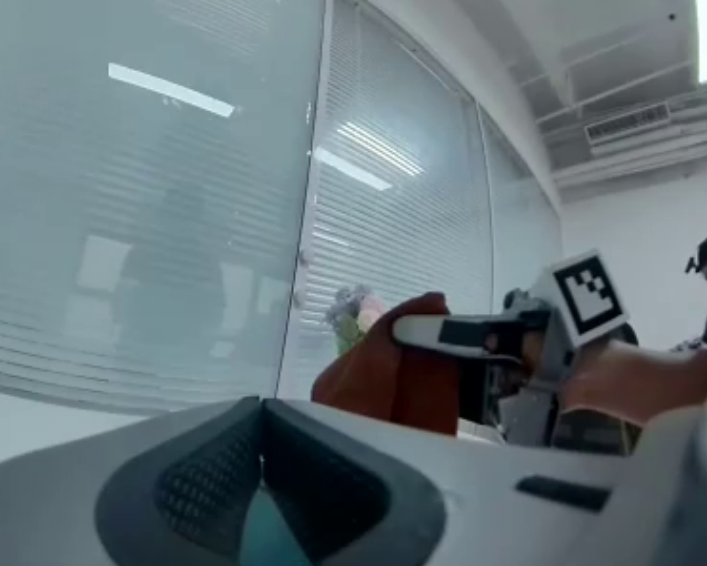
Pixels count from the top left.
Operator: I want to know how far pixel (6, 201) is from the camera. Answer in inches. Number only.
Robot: 9.6
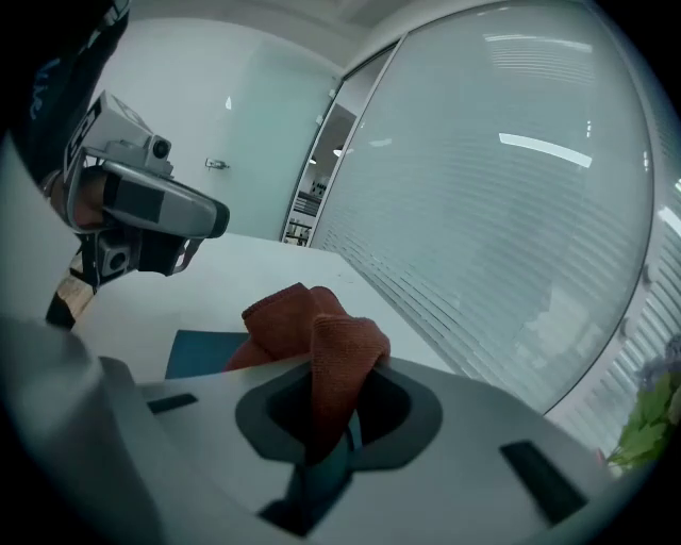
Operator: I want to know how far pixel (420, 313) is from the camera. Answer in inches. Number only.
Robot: 15.0
